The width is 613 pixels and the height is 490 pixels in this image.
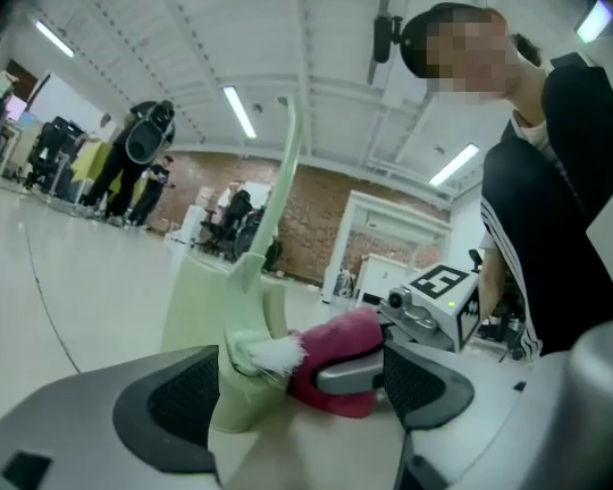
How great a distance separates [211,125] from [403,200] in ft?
15.804

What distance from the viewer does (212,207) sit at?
3.578 meters

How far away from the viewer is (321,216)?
3403mm

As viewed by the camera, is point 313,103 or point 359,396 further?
point 313,103

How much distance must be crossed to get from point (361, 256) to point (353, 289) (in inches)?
26.09

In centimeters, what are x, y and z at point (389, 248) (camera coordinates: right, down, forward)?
(164.4, 6.2, 319.8)

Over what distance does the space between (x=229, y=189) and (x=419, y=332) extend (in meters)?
3.582

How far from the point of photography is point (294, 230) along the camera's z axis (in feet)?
11.078

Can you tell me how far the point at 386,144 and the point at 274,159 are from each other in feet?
7.888

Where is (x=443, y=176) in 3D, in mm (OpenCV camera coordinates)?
(2408, -1258, 2497)

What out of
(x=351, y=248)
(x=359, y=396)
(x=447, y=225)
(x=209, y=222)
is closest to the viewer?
(x=359, y=396)

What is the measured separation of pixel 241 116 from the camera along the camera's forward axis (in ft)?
8.637

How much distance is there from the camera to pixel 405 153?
2.849 meters

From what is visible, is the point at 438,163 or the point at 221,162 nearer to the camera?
the point at 438,163

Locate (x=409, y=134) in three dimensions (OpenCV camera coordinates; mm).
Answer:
(1634, -1800, 2289)

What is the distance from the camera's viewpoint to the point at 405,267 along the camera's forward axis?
8.680 ft

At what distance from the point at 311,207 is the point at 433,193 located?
275.0cm

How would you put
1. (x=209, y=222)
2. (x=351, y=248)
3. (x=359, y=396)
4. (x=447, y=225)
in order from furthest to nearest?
(x=351, y=248) > (x=209, y=222) > (x=447, y=225) > (x=359, y=396)

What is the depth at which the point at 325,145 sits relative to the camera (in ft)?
11.387

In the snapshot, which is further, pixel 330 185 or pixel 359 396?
pixel 330 185

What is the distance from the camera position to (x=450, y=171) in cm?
231.6

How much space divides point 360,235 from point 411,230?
85.87 inches

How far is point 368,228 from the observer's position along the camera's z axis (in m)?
1.313
